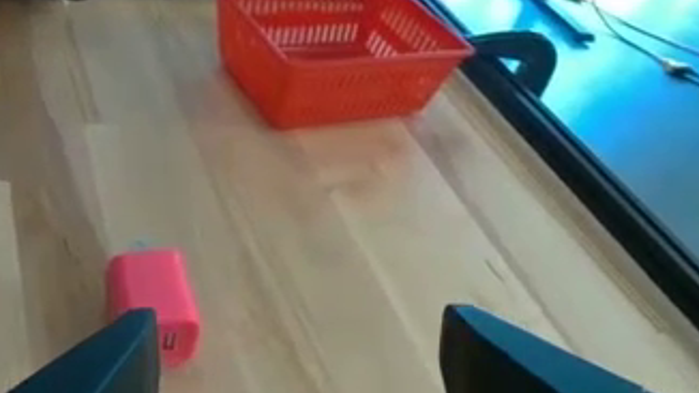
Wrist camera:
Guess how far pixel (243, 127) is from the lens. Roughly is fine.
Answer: Estimated at 17 in.
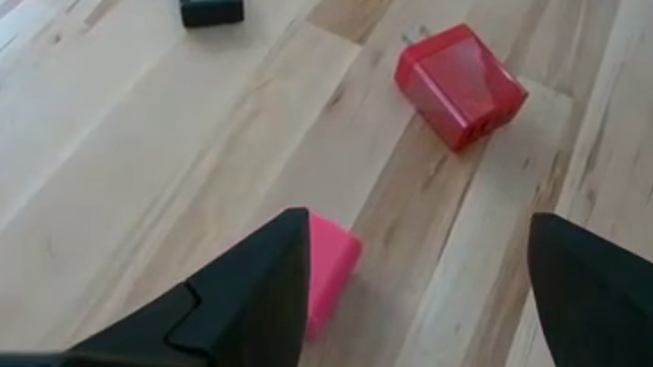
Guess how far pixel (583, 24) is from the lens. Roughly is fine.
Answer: Estimated at 14 in.
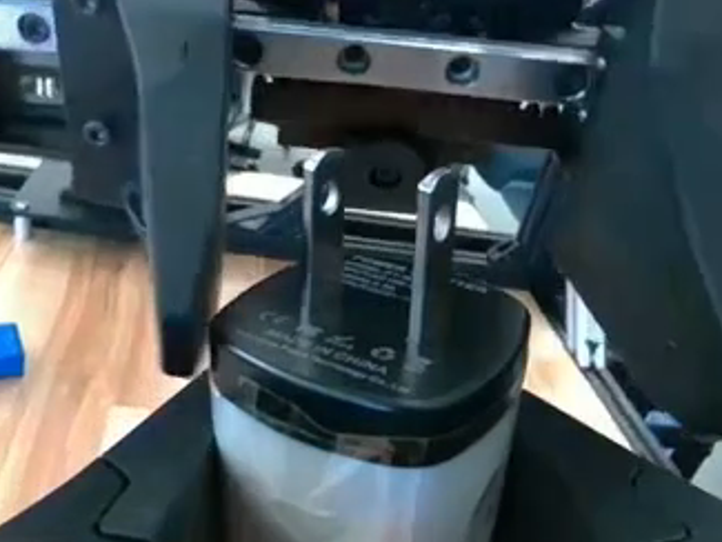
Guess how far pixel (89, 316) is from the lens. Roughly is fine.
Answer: Estimated at 18 in.
